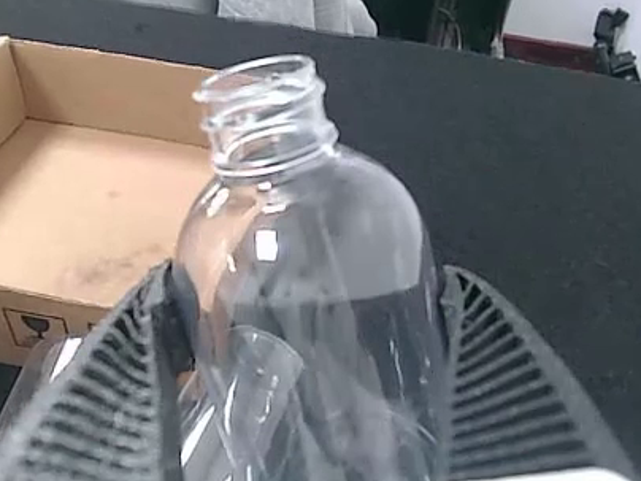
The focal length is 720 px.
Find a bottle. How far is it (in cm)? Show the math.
Position in the image: (307, 262)
Endpoints: (191, 338), (437, 279)
Size in pixels = √((437 − 191)² + (338 − 279)²) = 253 px
True size ≈ 4.1 cm
Depth = focal length × true size / size in pixels = 720 × 4.1 / 253 = 11.7 cm
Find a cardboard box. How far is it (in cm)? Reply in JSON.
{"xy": [42, 180], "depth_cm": 37.2}
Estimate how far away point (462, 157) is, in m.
0.411
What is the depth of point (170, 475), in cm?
8.8
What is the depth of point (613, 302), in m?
0.336
